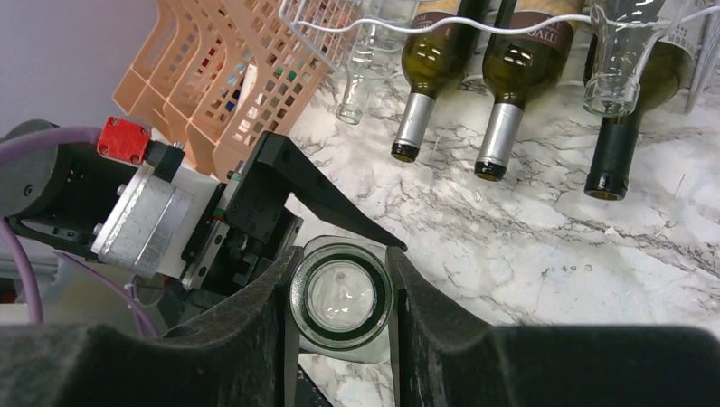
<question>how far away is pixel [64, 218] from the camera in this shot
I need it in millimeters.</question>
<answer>~220 millimeters</answer>
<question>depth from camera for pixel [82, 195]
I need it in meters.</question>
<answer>~0.218 meters</answer>
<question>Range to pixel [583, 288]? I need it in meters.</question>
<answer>~0.339 meters</answer>
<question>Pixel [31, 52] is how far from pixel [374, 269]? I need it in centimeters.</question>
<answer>~76.8 centimeters</answer>
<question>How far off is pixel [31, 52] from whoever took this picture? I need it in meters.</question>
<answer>~0.613 meters</answer>
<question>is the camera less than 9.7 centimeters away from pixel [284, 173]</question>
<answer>nope</answer>
